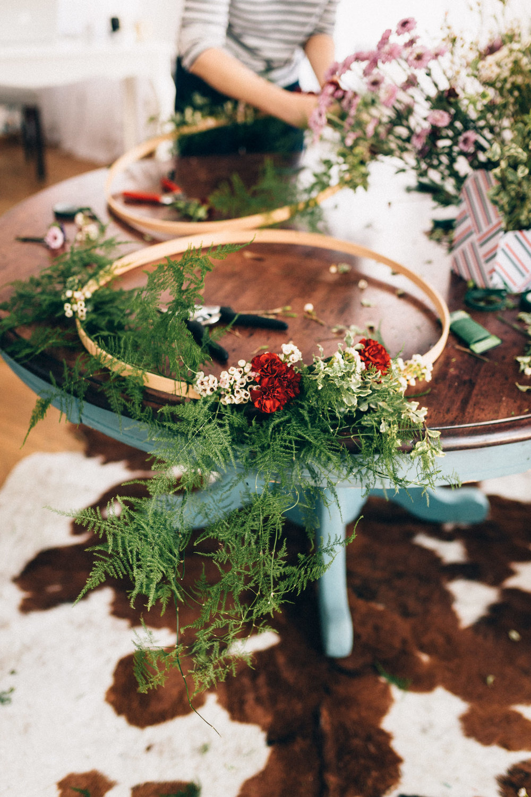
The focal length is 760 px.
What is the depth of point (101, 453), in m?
1.552
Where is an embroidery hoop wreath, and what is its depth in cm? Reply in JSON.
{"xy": [241, 238], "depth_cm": 114.5}
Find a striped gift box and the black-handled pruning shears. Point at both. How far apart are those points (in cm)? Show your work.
Striped gift box: at (477, 234), depth ≈ 103.6 cm
Black-handled pruning shears: at (225, 317), depth ≈ 97.1 cm
Offset in the image plane ≈ 36.1 cm
Depth offset = 103.6 − 97.1 = 6.5 cm
Straight-line distance = √(offset in the image plane² + depth offset²) = √(36.1² + 6.5²) = 36.7 cm
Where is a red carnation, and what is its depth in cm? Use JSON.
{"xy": [273, 382], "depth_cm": 79.3}
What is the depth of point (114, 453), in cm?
155.4
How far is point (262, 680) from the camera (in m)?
1.120
